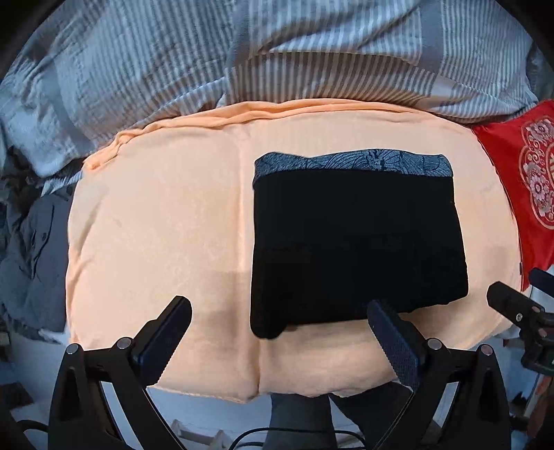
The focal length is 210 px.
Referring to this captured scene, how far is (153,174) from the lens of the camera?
353mm

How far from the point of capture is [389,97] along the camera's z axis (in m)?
0.344

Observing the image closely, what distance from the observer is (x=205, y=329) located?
0.276 m

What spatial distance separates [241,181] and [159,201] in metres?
0.151

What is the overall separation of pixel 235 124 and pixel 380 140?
29.5 centimetres

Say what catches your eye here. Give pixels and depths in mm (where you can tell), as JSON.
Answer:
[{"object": "pale floor", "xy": [208, 415]}, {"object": "peach blanket", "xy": [166, 215], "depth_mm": 328}, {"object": "blue patterned waistband", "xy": [353, 162]}, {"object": "black pants", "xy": [357, 249]}]

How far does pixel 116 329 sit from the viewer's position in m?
0.275

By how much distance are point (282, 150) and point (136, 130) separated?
351mm

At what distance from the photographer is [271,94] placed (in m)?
0.362

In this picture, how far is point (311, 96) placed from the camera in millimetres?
367

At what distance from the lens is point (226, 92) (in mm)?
345

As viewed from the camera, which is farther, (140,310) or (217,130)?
(217,130)

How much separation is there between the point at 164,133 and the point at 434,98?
0.604m

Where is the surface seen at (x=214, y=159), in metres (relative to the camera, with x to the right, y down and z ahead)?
(-0.114, -0.136, 0.361)

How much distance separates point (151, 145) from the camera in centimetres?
38.4

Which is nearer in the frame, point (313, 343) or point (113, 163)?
point (313, 343)

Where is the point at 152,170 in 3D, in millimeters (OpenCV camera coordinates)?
(-245, -125, 356)
